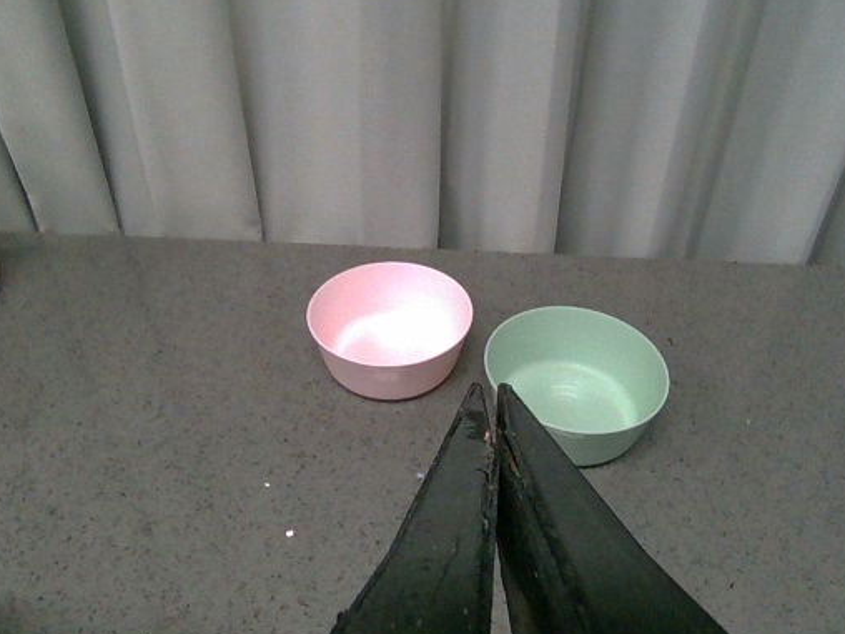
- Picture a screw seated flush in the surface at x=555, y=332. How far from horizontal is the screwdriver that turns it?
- 21 degrees
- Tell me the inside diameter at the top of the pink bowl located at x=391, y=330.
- 11.6 cm
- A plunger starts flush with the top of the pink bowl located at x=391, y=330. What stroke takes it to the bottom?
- 4.4 cm
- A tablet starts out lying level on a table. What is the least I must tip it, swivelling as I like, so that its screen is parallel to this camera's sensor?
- 52 degrees
